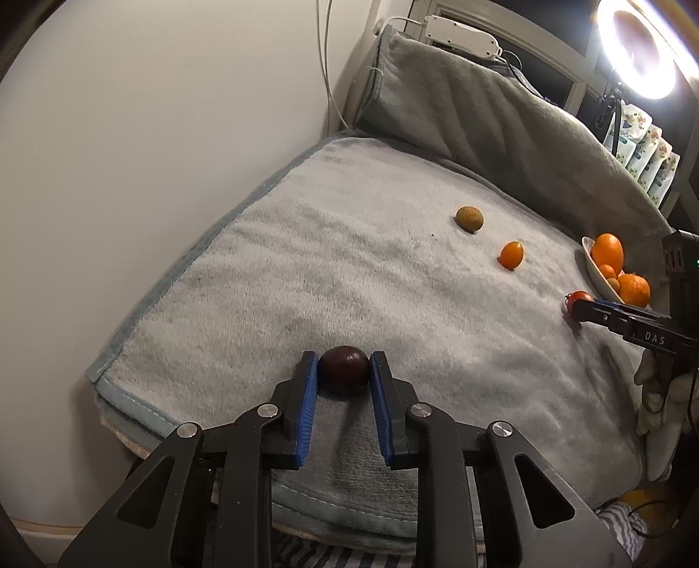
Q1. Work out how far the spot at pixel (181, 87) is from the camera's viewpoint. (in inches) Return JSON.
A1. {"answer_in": 3.7}

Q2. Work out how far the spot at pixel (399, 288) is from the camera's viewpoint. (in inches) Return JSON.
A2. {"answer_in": 6.7}

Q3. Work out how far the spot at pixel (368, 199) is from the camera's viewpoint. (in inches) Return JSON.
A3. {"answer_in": 9.7}

